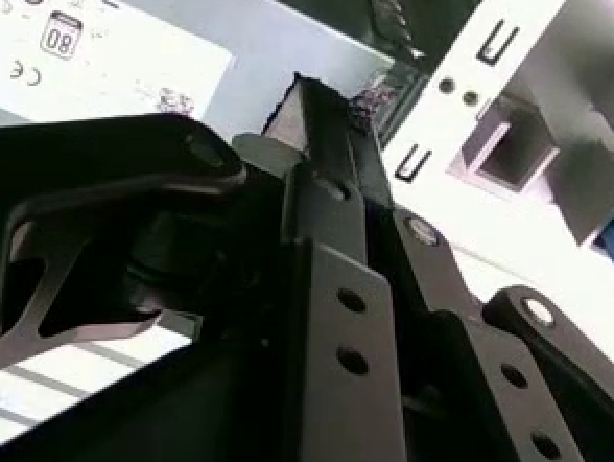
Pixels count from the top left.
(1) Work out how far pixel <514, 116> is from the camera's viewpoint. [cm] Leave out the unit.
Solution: 38.1
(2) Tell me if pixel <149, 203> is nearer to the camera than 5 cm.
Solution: no
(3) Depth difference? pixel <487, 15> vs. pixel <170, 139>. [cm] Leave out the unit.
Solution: 8.0
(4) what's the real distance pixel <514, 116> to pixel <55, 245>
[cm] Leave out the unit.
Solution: 31.6
